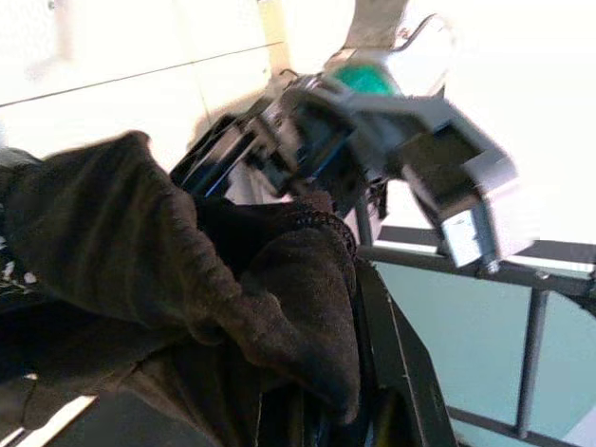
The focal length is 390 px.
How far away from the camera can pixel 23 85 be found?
0.717 meters

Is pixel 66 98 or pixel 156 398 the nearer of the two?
pixel 156 398

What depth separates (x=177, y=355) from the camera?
0.111 m

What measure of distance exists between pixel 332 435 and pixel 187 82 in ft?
3.279

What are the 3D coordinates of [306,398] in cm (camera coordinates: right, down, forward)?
(0.1, 2.9, 6.4)

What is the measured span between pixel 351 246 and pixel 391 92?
0.401 feet

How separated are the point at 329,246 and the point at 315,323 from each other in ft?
0.075

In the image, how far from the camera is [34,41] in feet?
2.414

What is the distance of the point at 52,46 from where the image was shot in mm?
757

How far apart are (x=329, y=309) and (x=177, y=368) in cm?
6.2

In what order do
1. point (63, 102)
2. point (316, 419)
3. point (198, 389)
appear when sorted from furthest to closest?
point (63, 102)
point (198, 389)
point (316, 419)

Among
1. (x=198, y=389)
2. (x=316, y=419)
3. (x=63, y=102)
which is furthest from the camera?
(x=63, y=102)

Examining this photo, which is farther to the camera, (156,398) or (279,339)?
(156,398)

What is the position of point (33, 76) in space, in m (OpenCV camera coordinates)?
(-0.512, -0.285, 0.732)

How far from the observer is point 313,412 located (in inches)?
2.50

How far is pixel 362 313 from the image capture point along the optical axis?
0.250ft

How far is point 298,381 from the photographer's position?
6.4 cm

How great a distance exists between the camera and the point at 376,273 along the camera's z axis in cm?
8.9

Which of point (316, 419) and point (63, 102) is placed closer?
point (316, 419)

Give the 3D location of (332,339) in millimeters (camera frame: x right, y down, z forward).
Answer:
(6, 21, 68)

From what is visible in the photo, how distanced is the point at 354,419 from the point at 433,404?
0.044ft

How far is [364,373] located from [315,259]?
0.080 feet

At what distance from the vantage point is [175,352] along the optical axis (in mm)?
112
